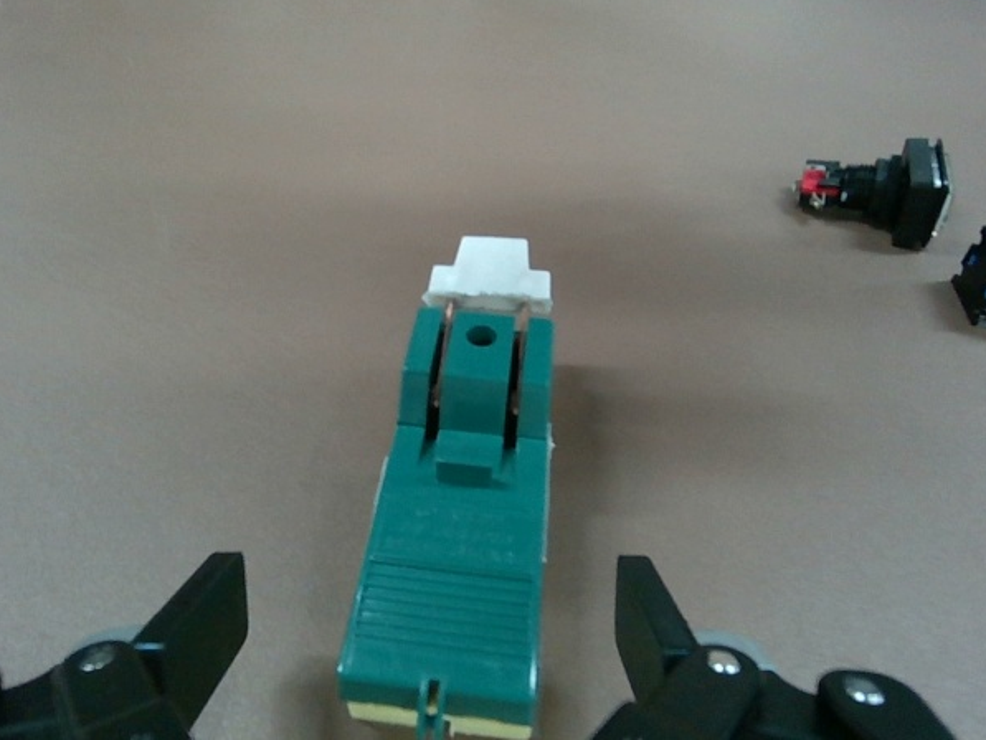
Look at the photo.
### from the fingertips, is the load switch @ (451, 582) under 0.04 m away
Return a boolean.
True

